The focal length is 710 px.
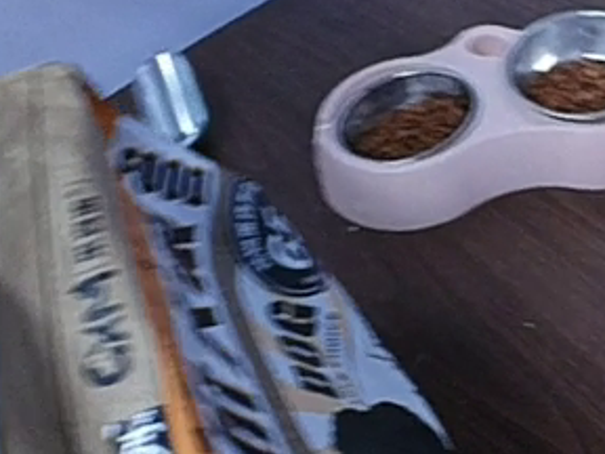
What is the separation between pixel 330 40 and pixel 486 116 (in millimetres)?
266

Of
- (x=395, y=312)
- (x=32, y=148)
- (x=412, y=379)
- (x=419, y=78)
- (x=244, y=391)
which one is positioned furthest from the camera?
(x=419, y=78)

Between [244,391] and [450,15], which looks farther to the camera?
[450,15]

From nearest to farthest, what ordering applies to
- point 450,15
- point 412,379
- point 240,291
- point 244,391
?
point 244,391, point 240,291, point 412,379, point 450,15

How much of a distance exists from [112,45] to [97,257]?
24.68 inches

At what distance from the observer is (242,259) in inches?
12.69

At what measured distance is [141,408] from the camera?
0.660ft

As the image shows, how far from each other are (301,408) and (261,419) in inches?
1.31

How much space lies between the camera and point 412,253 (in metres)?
0.522

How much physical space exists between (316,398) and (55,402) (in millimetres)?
118

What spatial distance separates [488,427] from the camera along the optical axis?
0.416m

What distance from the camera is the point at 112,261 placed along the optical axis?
0.238 metres

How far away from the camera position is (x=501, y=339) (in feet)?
1.490

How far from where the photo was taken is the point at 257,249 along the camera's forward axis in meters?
0.336

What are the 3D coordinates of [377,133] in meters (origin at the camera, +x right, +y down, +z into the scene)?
(0.060, -0.076, 0.575)

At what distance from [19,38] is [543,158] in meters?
0.566

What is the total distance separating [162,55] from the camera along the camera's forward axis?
67.5cm

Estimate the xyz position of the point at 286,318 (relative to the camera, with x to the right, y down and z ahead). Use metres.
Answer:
(-0.007, 0.041, 0.319)

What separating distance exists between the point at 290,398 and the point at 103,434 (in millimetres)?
93

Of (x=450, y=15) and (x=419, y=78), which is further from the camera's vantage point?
(x=450, y=15)

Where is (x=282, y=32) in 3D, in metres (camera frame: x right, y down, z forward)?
(-0.025, -0.214, 0.773)

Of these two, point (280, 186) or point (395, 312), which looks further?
point (280, 186)

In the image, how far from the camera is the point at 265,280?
32.6 centimetres
